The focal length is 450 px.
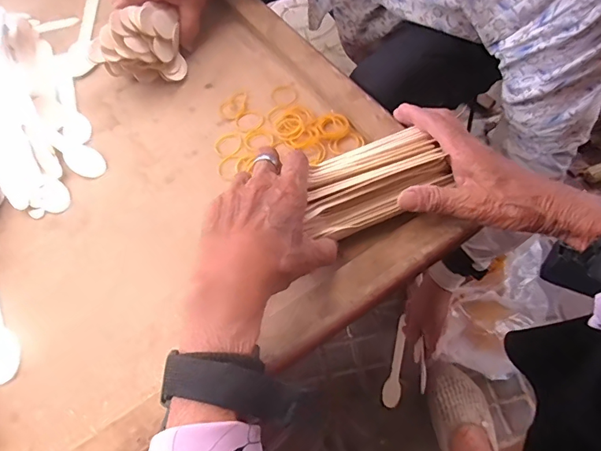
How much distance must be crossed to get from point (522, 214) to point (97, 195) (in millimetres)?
371

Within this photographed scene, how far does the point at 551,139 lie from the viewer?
1.670 feet

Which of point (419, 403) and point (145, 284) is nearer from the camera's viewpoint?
point (145, 284)

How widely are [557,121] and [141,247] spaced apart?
44.7 centimetres

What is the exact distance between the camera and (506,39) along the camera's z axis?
478 millimetres

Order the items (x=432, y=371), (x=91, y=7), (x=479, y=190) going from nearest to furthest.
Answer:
(x=479, y=190) < (x=91, y=7) < (x=432, y=371)

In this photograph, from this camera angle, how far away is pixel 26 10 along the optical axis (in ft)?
2.010

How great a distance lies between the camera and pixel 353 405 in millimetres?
718

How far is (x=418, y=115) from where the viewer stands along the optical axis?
0.390m

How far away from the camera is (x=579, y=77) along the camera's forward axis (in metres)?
0.460

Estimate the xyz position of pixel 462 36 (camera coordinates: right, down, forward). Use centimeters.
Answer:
(17.9, -20.9, 50.7)

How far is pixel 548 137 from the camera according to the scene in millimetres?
509

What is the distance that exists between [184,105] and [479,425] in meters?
0.586

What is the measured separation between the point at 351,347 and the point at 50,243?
1.655 ft

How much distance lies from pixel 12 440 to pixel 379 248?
31.0 centimetres

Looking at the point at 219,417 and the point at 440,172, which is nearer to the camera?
the point at 219,417

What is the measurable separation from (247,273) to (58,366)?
19.7 centimetres

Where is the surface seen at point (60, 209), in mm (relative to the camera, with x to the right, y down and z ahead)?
(-226, -15, 429)

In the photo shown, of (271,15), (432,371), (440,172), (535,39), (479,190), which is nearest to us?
(479,190)

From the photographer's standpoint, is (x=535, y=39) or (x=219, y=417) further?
(x=535, y=39)

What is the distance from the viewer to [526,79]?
49.1cm

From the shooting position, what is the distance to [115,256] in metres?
0.400

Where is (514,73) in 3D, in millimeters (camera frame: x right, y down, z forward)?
(234, -167, 501)
